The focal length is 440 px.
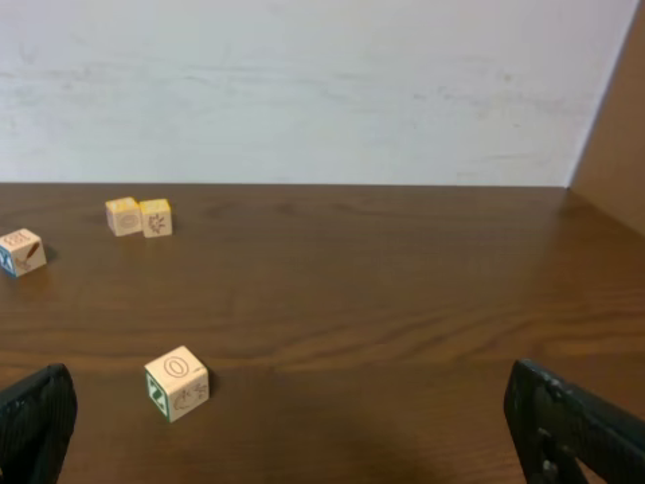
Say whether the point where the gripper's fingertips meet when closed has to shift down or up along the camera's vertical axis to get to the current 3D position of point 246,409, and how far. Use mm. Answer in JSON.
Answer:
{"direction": "down", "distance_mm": 78}

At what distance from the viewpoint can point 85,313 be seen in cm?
34.7

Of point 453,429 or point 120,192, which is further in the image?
point 120,192

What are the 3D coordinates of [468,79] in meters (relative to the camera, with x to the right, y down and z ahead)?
(0.189, -0.212, 0.589)

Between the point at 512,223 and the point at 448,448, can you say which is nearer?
the point at 448,448

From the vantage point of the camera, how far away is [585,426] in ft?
0.25

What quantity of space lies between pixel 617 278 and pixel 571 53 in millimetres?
307

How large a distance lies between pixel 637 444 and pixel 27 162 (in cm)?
64.1

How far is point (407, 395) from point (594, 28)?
0.55 meters

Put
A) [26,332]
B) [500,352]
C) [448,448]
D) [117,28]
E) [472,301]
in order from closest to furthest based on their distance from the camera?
[448,448], [26,332], [500,352], [472,301], [117,28]

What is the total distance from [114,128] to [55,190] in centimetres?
11.2

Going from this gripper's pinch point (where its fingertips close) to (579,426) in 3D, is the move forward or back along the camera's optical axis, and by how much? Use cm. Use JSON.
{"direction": "back", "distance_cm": 1.7}

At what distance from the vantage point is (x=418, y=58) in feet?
1.84

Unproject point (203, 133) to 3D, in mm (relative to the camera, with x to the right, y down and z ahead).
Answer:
(-155, -141, 554)

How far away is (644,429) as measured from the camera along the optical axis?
0.07m

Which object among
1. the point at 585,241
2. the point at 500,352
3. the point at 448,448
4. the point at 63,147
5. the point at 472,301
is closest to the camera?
the point at 448,448

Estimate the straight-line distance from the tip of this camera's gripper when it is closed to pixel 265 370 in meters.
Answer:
0.24

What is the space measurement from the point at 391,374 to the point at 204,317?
0.16 meters

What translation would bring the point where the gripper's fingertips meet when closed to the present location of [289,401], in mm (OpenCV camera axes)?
(-14, 76, 207)

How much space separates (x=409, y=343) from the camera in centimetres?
36.6

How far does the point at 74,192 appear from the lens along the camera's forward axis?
1.732 feet

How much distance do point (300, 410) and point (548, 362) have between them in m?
0.21

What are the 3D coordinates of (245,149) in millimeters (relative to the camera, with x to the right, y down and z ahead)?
(-104, -123, 577)

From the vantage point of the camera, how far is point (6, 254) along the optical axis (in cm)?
36.5

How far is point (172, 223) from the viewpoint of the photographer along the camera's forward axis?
0.49 m

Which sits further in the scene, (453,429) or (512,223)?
(512,223)

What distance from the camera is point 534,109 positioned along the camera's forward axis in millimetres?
631
